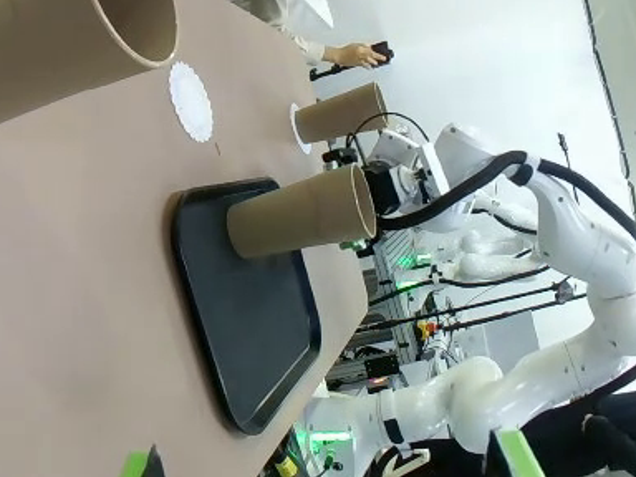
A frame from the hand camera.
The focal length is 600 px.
Q: Which lies at a shorter distance from the camera: pixel (232, 111) or the desk at (12, 335)?
A: desk at (12, 335)
Q: Could you check which is nearer to the camera, pixel (179, 323) or pixel (186, 2)?
A: pixel (179, 323)
Q: Which one is deeper in the image, pixel (143, 360) or pixel (376, 419)?
A: pixel (376, 419)
Q: Which has more distance from the camera: pixel (343, 474) or pixel (80, 186)?
A: pixel (343, 474)
